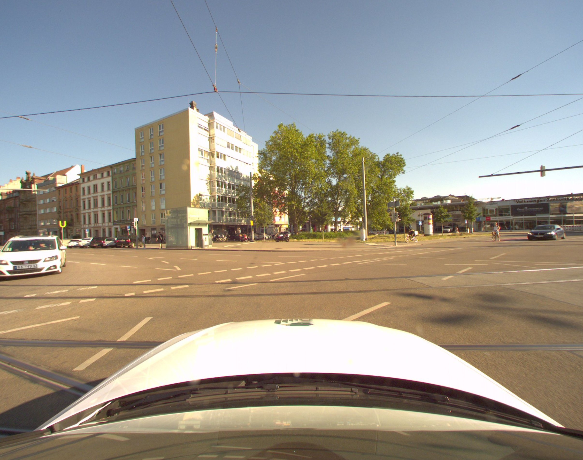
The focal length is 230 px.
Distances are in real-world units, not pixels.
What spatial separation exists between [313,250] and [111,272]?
12333mm

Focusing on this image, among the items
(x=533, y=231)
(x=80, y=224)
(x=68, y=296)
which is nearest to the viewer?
(x=68, y=296)

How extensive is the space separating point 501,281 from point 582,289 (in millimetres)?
1350

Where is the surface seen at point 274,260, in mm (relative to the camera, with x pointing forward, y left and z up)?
(11939, 882, -1525)

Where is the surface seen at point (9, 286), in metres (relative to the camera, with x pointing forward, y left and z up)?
(7.87, 9.54, -1.89)

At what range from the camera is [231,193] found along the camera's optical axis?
4651 centimetres

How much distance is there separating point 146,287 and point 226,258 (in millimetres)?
6622

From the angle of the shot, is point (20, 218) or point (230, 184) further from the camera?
point (20, 218)

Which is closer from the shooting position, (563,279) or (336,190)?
(563,279)

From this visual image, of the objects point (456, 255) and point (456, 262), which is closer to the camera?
point (456, 262)

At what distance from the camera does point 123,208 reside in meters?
48.6

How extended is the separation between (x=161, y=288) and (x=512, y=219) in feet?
241

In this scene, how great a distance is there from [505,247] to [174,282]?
63.0 feet

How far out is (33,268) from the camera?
370 inches

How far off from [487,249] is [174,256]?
1963 cm

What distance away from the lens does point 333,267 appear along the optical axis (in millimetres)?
9154

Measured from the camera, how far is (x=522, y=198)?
54269 millimetres

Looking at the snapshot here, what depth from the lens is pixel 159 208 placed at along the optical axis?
43.4 meters

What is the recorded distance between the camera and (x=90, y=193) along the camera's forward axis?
5474cm

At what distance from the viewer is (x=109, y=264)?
12.7 metres

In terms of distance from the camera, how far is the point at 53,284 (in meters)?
8.06

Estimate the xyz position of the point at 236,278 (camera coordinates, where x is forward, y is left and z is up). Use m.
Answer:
(7.77, 1.84, -1.60)

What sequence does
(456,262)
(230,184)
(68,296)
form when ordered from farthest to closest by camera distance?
1. (230,184)
2. (456,262)
3. (68,296)
